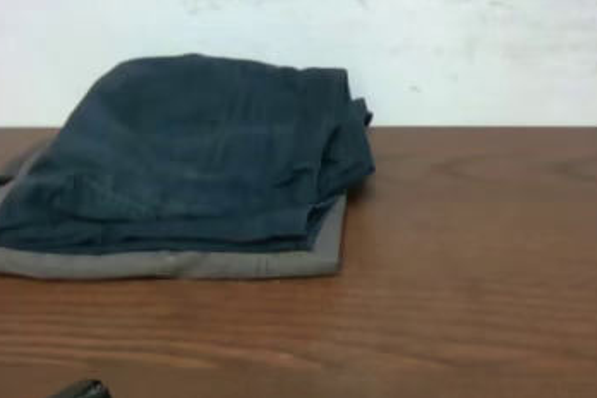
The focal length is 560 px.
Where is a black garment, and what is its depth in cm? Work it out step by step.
Location: (206, 155)
Endpoints: (44, 155), (370, 152)
Span in the image = sqrt((370 - 44)^2 + (155 - 152)^2) = 326 px
Real span ≈ 24.5 cm
Distance = focal length * real span / span in the image = 560 * 24.5 / 326 = 42.1 cm
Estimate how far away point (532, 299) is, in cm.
37.1
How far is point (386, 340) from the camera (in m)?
0.338
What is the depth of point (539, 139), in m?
0.586
